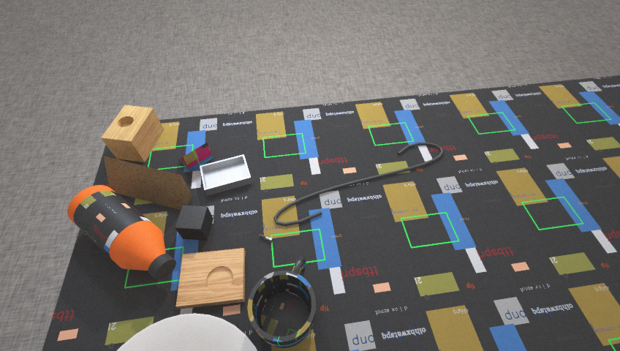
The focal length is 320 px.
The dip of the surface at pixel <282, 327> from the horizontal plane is 0°.
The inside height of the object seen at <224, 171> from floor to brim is 14 millimetres.
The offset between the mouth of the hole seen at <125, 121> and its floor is 14 millimetres.
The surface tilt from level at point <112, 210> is 18°.
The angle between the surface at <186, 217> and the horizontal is 0°.
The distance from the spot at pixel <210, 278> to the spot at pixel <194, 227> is 71 millimetres.
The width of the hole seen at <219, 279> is 34 millimetres.
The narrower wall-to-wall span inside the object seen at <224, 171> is 45 millimetres.
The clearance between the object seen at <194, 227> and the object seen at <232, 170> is 39 millimetres.
